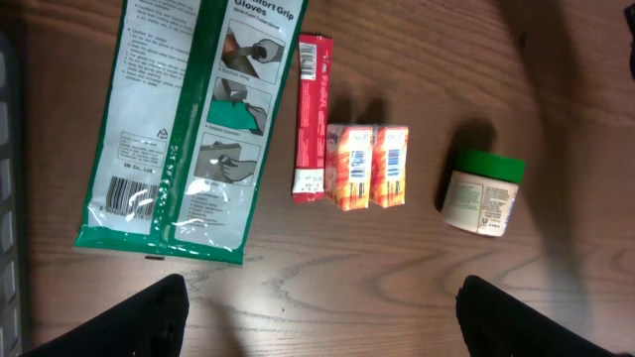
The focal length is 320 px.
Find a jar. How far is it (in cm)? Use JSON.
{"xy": [488, 174], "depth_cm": 32.3}
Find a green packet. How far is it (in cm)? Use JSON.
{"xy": [203, 55], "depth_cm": 26.0}
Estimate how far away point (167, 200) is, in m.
0.27
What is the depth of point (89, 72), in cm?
25.3
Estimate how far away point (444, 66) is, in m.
0.35
